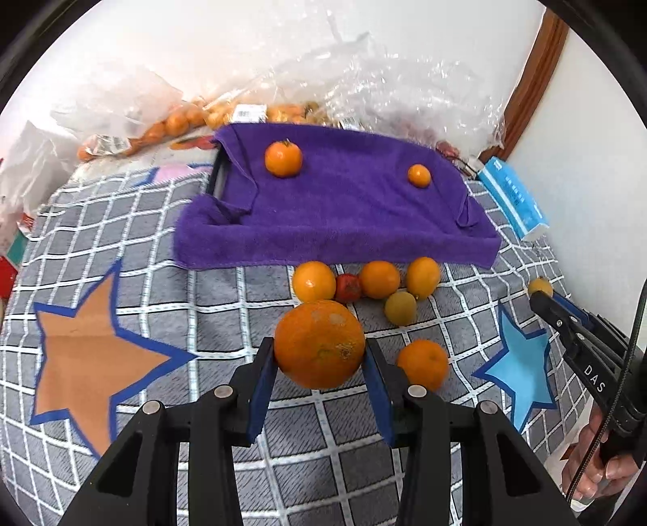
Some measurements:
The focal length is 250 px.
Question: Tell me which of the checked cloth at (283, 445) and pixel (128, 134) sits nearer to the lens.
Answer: The checked cloth at (283, 445)

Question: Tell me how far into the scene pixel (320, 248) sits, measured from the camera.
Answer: 0.199m

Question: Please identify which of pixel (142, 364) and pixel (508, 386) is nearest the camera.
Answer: Pixel (142, 364)

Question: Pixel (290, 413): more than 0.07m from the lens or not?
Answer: Yes

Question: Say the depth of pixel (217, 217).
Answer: 0.184m

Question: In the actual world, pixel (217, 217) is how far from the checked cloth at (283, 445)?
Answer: 0.173m

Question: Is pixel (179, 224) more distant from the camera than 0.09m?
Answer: Yes

